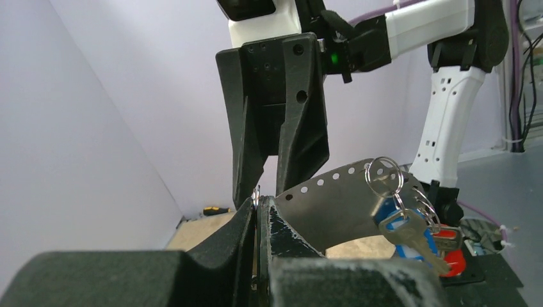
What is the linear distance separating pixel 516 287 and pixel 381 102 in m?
0.463

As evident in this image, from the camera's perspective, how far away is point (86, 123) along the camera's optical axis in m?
0.756

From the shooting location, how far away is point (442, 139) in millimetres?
443

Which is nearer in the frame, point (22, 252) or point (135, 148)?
point (22, 252)

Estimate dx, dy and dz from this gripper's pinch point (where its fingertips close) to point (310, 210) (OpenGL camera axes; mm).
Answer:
(27, -6, -5)

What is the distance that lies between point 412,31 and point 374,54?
0.090 m

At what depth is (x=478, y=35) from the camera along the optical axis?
0.395 m

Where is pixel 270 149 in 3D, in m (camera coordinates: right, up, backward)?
(-0.005, 0.005, -0.248)

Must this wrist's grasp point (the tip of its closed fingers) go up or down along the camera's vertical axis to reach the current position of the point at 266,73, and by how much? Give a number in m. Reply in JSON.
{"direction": "up", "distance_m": 0.090}

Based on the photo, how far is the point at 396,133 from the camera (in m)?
0.748

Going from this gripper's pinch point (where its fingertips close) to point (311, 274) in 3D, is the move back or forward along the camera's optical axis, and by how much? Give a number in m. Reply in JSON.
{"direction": "back", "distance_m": 0.116}

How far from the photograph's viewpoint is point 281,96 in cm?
22.7

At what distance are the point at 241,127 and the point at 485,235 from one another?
53.0 centimetres

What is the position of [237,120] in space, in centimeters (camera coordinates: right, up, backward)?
(-2.9, 2.7, -21.1)

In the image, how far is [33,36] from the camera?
0.678 m

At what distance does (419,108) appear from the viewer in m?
0.706

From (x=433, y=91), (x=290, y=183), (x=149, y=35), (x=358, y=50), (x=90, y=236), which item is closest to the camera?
(x=290, y=183)

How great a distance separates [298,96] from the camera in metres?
0.201

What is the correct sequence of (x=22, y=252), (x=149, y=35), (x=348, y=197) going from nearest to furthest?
(x=348, y=197) → (x=22, y=252) → (x=149, y=35)

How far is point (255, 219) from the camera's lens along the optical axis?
0.120 meters

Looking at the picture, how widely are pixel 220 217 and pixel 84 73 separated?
591mm

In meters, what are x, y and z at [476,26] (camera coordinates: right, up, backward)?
(0.290, 0.187, -0.392)

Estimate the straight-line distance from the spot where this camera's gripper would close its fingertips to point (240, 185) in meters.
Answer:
0.047

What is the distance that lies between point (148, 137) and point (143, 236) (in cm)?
31.7

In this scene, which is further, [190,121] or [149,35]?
[190,121]

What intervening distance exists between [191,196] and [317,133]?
0.859 m

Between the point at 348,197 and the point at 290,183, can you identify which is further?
the point at 290,183
